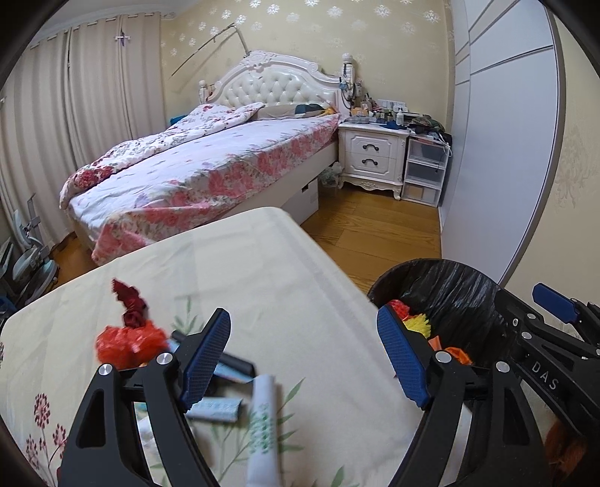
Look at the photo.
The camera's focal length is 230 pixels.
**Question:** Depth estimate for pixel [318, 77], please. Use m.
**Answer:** 1.64m

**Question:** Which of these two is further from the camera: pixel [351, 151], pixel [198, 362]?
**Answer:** pixel [351, 151]

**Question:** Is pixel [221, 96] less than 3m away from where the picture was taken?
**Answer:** yes

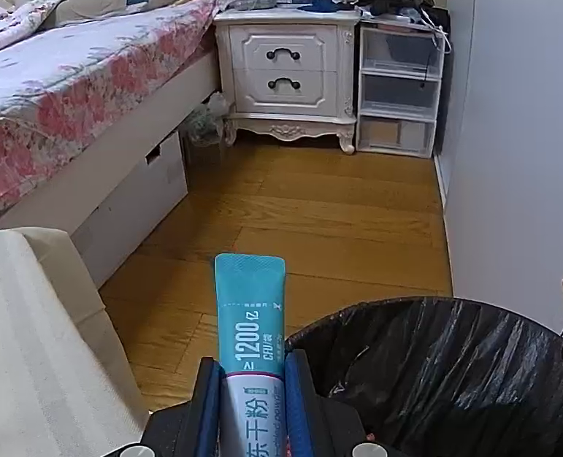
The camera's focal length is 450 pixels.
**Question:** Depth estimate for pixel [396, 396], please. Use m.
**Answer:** 0.30m

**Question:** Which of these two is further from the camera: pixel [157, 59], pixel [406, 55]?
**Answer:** pixel [406, 55]

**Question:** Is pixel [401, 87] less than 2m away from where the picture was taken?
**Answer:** yes

